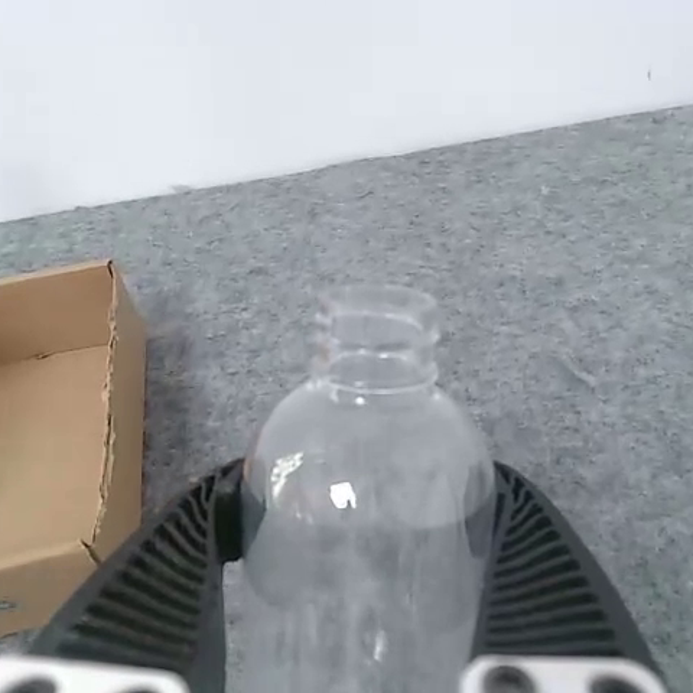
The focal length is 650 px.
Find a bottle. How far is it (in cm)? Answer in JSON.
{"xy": [370, 497], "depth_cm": 10.8}
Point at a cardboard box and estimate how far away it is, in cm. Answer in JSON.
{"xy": [33, 357], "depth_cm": 35.1}
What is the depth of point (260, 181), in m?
0.457
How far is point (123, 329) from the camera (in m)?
0.307
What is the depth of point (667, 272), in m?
0.367
